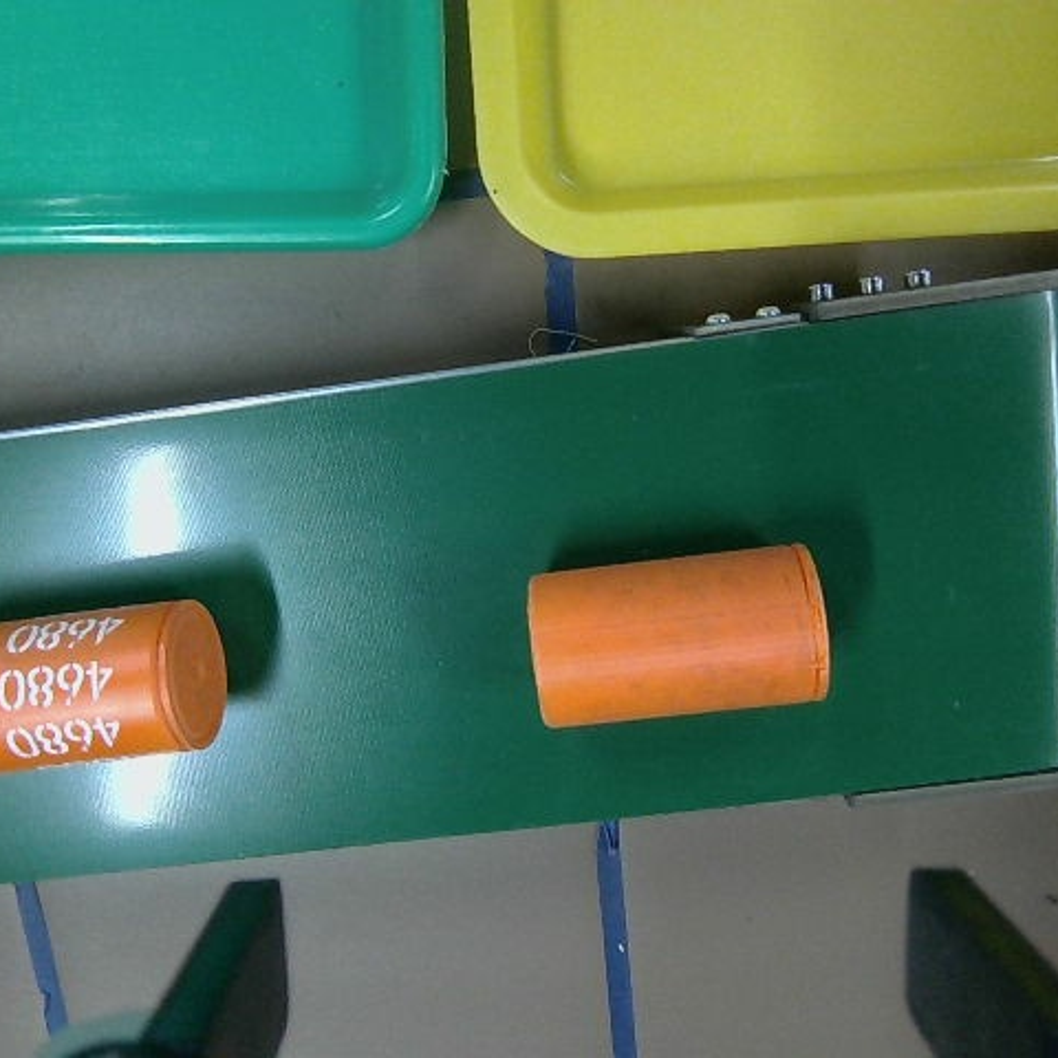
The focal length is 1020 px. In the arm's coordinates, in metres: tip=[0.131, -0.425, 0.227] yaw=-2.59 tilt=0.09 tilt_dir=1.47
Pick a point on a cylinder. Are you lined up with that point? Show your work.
Cylinder: pixel (100, 684)
Where the gripper would land: (582, 661)
Error right in the image ≈ -0.139 m
Error up in the image ≈ -0.007 m
Image right, in the arm's axes = (cos(yaw), sin(yaw)) = (cos(-2.59), sin(-2.59)) = (-0.852, -0.524)
Image up, in the arm's axes = (-sin(yaw), cos(yaw)) = (0.524, -0.852)
Move = error right × image right + error up × image up = -0.139 × (-0.852, -0.524) + (-0.007) × (0.524, -0.852) = (0.115, 0.079) m
New position = tip + move = (0.131, -0.425) + (0.115, 0.079) = (0.246, -0.346) m
Length of the move = √(0.115² + 0.079²) = 0.140 m
Lined up (within 0.02 m)? 0.140 ≥ 0.02, so no
